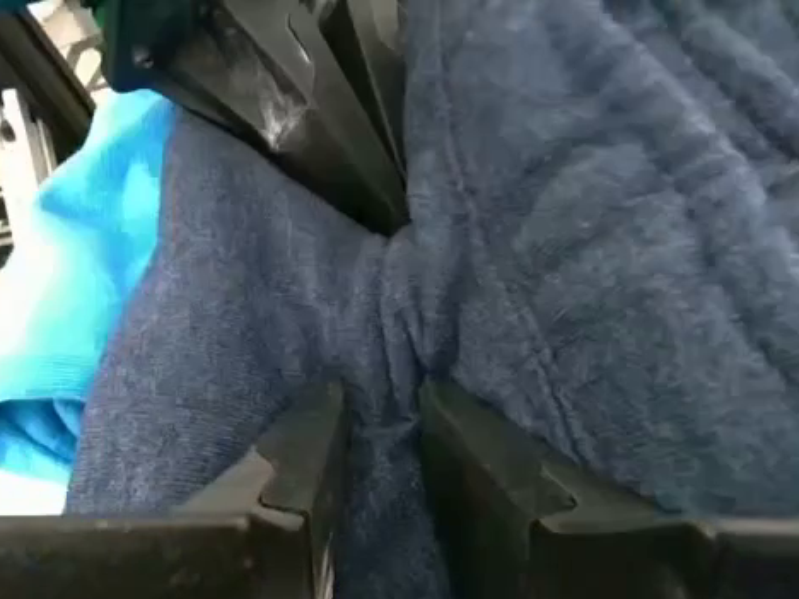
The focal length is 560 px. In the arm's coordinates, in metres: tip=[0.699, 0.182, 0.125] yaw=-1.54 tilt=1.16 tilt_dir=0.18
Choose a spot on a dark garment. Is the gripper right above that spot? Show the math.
Dark garment: at (381, 366)
Spot straight below the gripper: (380, 403)
Error right in the image ≈ 0.003 m
Error up in the image ≈ 0.001 m
Image right, in the arm's axes = (cos(yaw), sin(yaw)) = (cos(-1.54), sin(-1.54)) = (0.031, -1.000)
Image up, in the arm's axes = (-sin(yaw), cos(yaw)) = (1.000, 0.031)
Move = error right × image right + error up × image up = 0.003 × (0.031, -1.000) + 0.001 × (1.000, 0.031) = (0.001, -0.003) m
Target = tip + move = (0.699, 0.182) + (0.001, -0.003) = (0.700, 0.179) m
Distance to move = √(0.001² + (-0.003)²) = 0.003 m
Lined up (within 0.02 m)? 0.003 < 0.02, so yes
